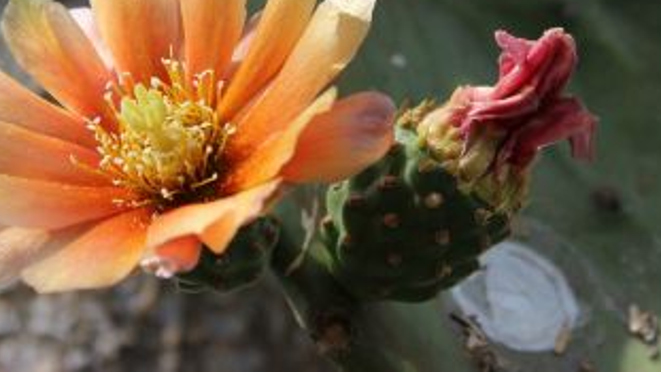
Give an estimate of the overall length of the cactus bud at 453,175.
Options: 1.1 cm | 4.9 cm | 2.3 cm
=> 4.9 cm
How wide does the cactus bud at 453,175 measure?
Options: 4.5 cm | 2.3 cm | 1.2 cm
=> 2.3 cm
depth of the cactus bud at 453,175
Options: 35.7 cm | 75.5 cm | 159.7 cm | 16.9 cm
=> 35.7 cm
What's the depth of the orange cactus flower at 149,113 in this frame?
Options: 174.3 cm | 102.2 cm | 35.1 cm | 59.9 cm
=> 35.1 cm
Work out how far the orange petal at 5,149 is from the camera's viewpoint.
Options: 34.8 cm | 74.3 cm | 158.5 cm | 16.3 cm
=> 34.8 cm
